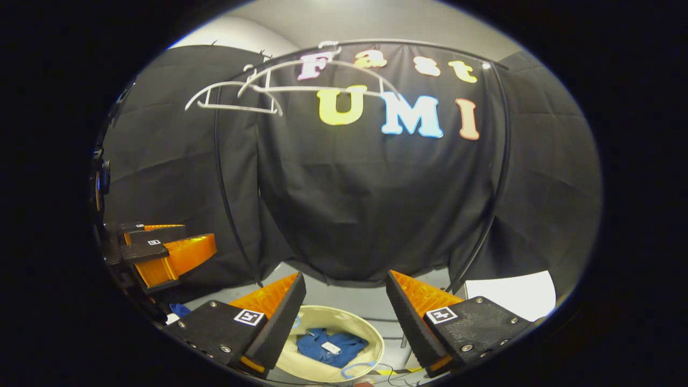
**How far does the spot at <351, 83> lie from the point of view of this shot? Give it in cm.**
~87.4 centimeters

**Tell me: the spot at <357, 106> or the spot at <282, 243>, which is nearer the camera?**
the spot at <357, 106>

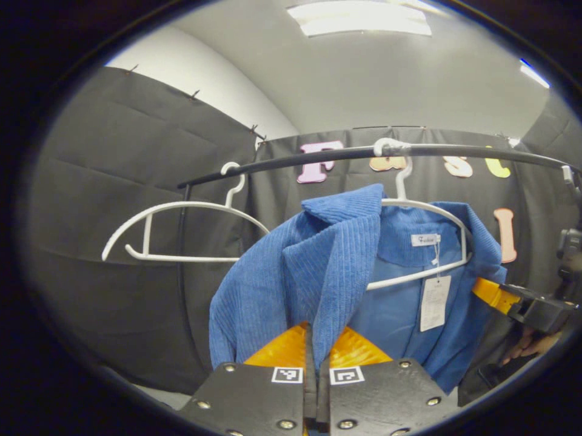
**How far does the spot at <173, 120> lie from the point of view of this shot? Give it in cm.**
~84.8 centimeters

**Tell me: the black rail seen at <311, 158> or the spot at <348, 178>, which is nearer the camera?**
the black rail seen at <311, 158>

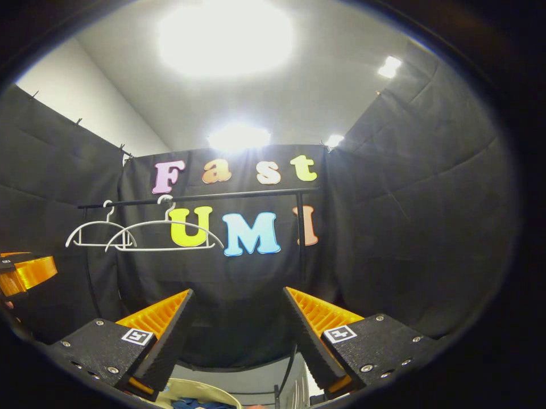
**How far does the spot at <250, 257> lie from the point of view of this shot? Give it in cm.**
~105.3 centimeters

**Tell me: the spot at <164, 108> or the spot at <206, 77>, which is nearer the camera?**
the spot at <206, 77>

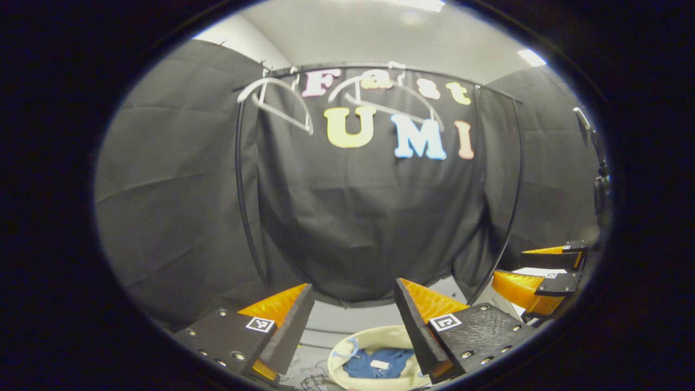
**How far does the curved pole seen at <241, 190> lie from the point of view of this shot? Give it in cm.**
~47.7 centimeters

**Tell me: the spot at <353, 81> or the spot at <490, 176>, which is nearer the camera?**
the spot at <490, 176>

